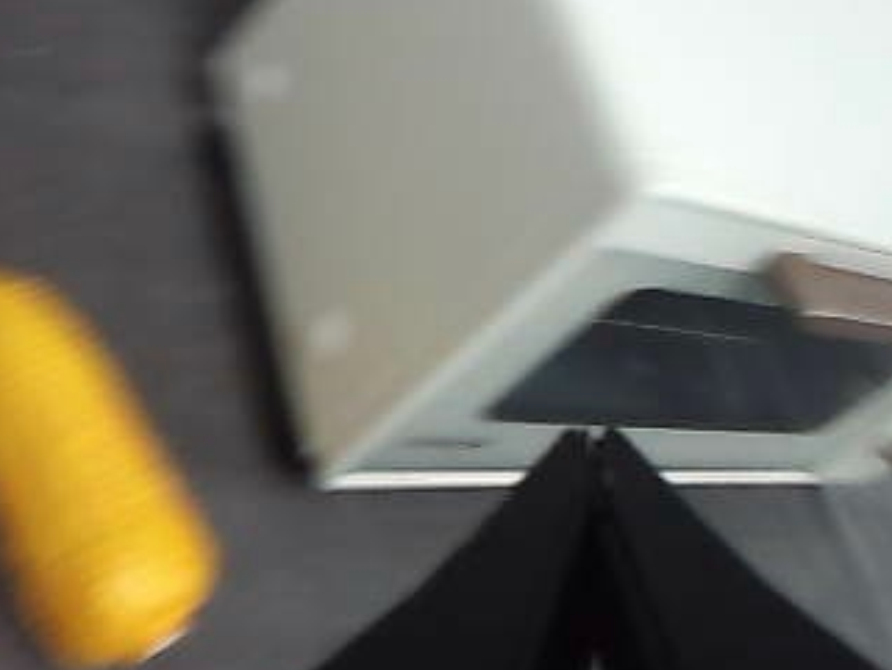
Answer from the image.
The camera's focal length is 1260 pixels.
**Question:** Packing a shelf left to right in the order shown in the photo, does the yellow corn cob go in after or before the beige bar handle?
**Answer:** Before.

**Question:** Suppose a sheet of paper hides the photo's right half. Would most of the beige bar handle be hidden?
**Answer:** Yes.

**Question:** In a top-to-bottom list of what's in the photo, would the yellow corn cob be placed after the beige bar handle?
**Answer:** Yes.

